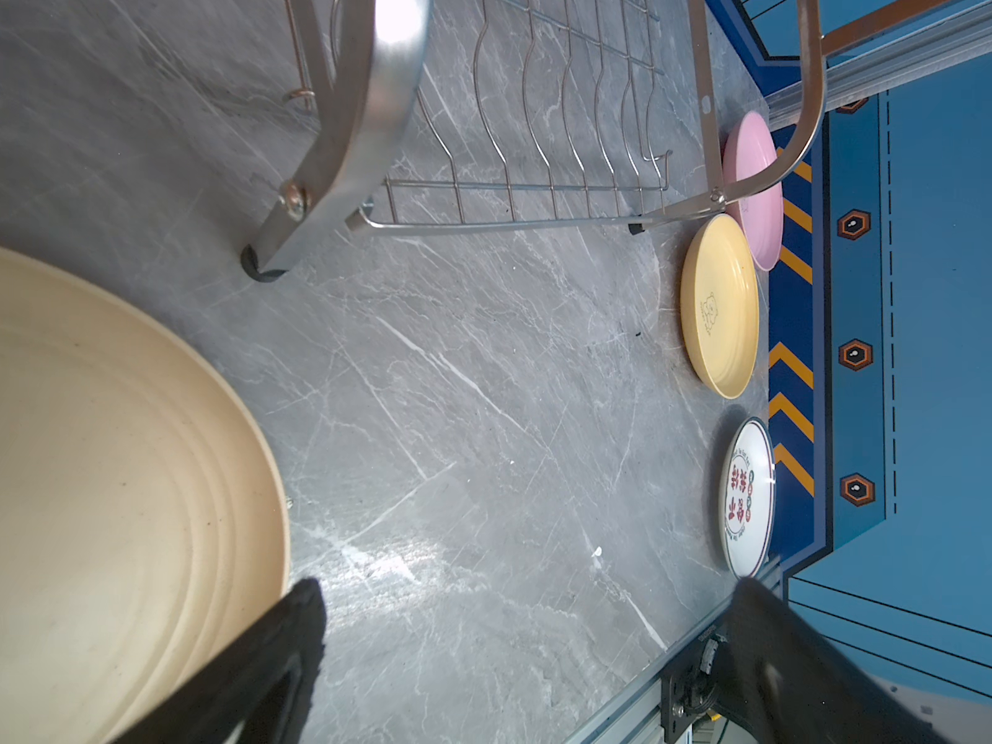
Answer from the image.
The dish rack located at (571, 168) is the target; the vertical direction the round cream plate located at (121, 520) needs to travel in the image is up.
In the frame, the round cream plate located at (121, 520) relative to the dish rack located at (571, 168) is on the left.
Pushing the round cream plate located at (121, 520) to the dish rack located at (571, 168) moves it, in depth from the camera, farther
